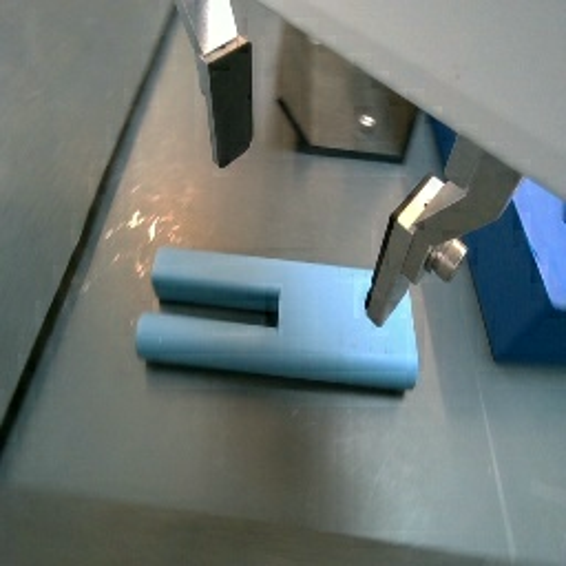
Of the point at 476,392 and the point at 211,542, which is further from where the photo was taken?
the point at 476,392

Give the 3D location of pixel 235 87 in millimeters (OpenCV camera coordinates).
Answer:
(-18, -65, 152)

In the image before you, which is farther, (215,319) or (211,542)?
(215,319)

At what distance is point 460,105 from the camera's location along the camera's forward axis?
0.063m

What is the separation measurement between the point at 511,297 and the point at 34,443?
261 mm

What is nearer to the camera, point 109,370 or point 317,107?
point 109,370

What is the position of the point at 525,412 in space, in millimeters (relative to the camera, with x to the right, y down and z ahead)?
(140, 54, 192)

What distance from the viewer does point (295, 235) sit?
24.1cm

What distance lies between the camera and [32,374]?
7.45 inches

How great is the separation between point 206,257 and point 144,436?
0.265 feet

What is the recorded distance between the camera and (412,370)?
0.593ft

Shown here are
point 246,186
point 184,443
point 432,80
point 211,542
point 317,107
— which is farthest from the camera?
point 317,107

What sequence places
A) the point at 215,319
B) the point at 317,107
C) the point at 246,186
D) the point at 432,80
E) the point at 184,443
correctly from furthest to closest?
the point at 317,107 → the point at 246,186 → the point at 215,319 → the point at 184,443 → the point at 432,80

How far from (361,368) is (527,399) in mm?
101

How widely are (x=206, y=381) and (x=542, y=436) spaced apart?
0.185 metres

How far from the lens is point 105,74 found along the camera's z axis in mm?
268

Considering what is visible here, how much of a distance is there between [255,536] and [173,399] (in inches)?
2.76

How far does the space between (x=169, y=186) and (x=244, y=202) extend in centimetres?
5.7

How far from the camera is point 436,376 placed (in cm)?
20.0

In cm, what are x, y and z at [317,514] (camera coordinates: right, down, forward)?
(2.0, 8.3, 16.6)

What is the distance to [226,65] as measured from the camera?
145mm

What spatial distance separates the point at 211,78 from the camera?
0.144 meters

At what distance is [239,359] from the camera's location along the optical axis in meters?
0.183
